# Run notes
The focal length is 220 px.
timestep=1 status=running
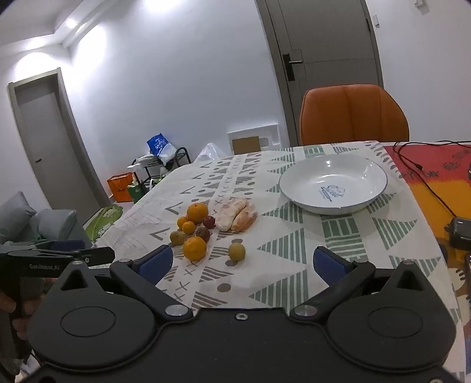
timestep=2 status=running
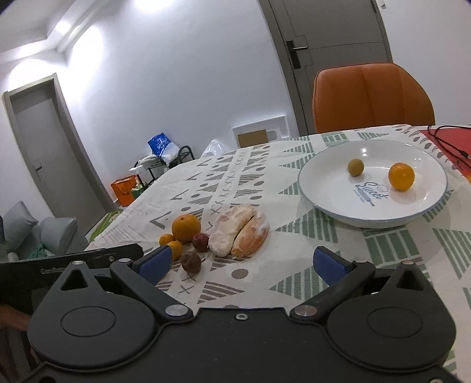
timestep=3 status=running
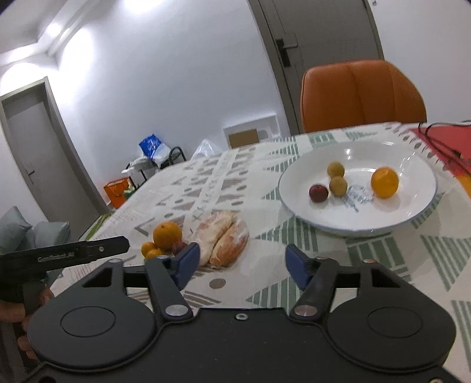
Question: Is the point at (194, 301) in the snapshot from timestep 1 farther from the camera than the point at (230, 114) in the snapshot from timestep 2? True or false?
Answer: False

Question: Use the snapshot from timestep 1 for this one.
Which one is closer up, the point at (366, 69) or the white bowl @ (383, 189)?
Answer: white bowl @ (383, 189)

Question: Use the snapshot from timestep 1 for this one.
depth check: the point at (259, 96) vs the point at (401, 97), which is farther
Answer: point at (259, 96)

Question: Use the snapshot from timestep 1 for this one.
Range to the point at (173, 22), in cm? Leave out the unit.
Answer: 144.3

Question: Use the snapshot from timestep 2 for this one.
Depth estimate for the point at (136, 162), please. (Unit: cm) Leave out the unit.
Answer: 204.4

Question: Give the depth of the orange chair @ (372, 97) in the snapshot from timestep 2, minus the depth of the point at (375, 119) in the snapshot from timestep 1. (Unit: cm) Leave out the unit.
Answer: -11.5

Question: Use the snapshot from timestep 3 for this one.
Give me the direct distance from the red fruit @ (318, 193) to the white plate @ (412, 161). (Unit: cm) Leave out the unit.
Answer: 14.6

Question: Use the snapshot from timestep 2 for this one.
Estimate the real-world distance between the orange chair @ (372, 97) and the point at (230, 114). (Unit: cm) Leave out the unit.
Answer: 128.0

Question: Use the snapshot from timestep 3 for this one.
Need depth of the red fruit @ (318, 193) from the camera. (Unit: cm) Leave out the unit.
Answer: 26.6

